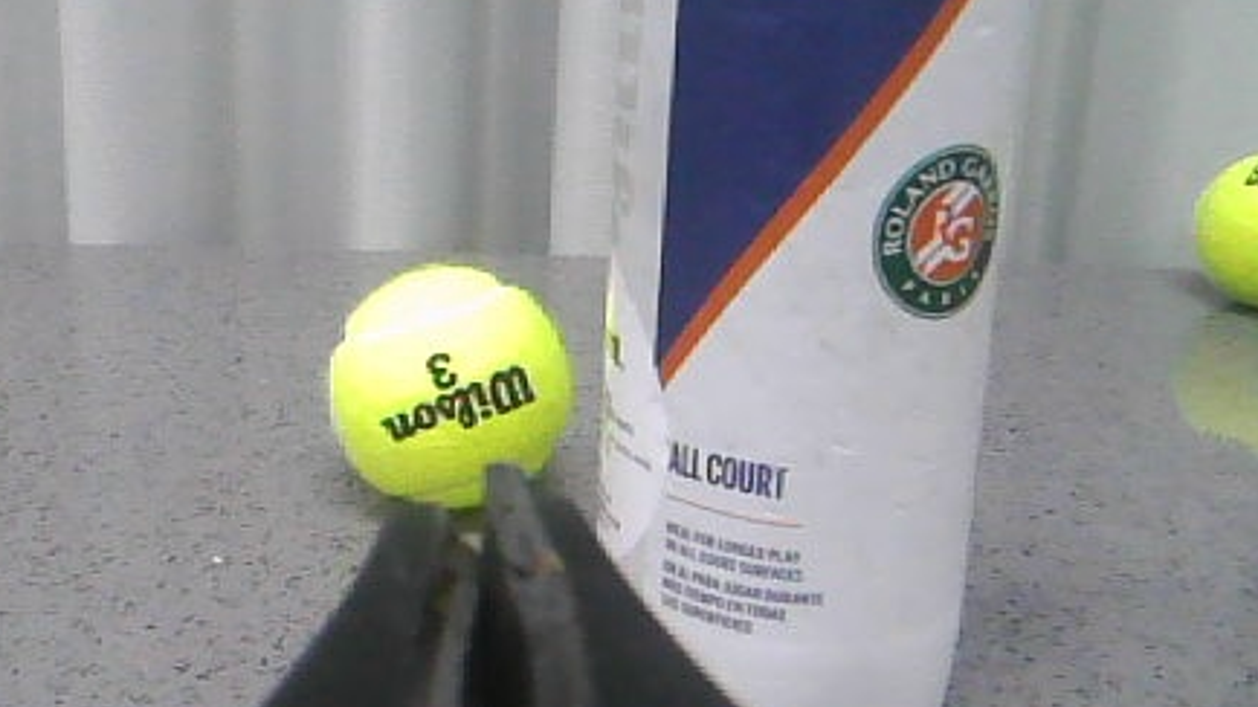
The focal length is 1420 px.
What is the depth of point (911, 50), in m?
0.233
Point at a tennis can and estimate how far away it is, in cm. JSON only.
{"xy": [821, 192], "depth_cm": 24.0}
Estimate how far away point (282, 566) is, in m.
0.370
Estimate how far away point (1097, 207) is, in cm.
69.7
